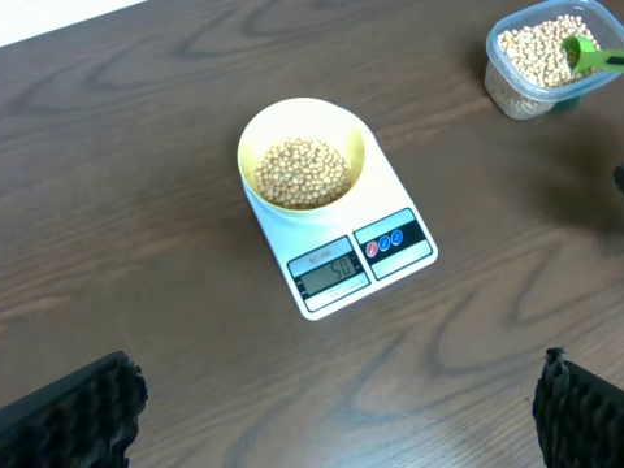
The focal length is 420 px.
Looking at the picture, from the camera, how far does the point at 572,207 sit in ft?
1.487

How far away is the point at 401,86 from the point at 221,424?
423 millimetres

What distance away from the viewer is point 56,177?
479 millimetres

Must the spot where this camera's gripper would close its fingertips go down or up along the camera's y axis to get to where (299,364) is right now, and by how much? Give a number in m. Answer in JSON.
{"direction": "down", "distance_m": 0.090}

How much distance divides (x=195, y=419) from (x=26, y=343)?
178mm

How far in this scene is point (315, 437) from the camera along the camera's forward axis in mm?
379

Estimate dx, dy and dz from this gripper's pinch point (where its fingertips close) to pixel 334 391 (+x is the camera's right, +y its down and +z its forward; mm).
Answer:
(15, 113, 297)

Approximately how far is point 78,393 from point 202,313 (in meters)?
0.351

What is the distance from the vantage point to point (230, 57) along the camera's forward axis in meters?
0.534

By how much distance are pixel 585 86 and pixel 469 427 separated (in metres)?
0.371

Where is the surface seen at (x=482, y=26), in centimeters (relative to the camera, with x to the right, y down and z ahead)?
(23.0, -27.9, 55.0)

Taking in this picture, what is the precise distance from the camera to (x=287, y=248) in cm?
42.0

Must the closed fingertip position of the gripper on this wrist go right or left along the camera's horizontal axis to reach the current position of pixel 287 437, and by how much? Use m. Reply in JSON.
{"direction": "left", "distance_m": 0.027}

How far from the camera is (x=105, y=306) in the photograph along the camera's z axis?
16.79 inches

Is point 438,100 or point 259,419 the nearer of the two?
point 259,419

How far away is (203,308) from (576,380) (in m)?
0.379

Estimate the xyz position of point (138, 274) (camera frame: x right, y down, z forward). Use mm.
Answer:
(-173, 41, 437)

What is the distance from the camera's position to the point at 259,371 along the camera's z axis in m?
0.401

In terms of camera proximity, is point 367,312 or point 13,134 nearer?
point 367,312

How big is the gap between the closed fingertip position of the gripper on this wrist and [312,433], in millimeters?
321

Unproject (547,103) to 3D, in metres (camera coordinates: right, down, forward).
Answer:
(0.267, -0.148, 0.457)

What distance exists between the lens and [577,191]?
46.0 cm

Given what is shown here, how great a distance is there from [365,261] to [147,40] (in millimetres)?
397

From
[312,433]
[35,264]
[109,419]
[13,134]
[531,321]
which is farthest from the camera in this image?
[13,134]

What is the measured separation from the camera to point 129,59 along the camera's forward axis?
1.758ft

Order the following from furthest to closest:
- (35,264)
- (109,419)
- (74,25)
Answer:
1. (74,25)
2. (35,264)
3. (109,419)
